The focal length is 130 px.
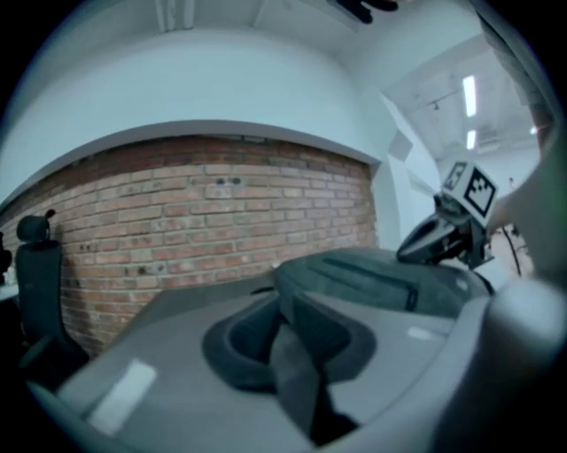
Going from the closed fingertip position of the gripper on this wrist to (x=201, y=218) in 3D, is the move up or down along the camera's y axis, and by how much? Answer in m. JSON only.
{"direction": "up", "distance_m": 0.090}

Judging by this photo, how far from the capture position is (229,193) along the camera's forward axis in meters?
0.548

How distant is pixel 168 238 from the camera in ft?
1.440

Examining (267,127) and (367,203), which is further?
(367,203)

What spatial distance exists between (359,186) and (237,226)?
0.895m

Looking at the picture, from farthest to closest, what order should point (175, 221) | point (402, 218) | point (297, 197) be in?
point (402, 218), point (297, 197), point (175, 221)

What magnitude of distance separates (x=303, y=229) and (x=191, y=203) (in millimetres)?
537

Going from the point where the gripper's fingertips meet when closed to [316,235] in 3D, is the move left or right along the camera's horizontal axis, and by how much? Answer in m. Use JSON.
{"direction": "right", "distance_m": 0.170}

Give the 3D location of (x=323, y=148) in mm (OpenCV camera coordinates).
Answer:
(235, -476, 706)

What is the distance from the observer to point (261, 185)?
0.610 metres

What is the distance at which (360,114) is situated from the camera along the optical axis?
2.720 feet

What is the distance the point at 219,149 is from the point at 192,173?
171mm

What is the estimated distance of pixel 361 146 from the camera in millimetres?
757

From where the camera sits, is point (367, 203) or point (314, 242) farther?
point (367, 203)

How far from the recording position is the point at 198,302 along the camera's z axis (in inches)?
13.34

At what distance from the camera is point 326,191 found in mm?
765

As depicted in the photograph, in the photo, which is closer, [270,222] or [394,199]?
[270,222]

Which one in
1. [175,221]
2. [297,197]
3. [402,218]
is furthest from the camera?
[402,218]

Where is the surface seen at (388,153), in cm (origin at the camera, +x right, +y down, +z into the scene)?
(83.1, -59.6, 82.0)

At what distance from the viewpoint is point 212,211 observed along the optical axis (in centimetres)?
51.7

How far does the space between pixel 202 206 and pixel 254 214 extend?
0.750ft

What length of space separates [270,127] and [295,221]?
0.463 metres

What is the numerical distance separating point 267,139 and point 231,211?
438 millimetres

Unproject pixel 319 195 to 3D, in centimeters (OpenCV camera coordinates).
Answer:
(20.2, -18.9, 74.1)

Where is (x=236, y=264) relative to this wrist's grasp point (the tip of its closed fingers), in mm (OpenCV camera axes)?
(-216, 104, 434)

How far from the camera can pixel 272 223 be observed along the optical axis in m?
0.621

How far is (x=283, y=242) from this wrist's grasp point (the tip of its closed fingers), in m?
0.529
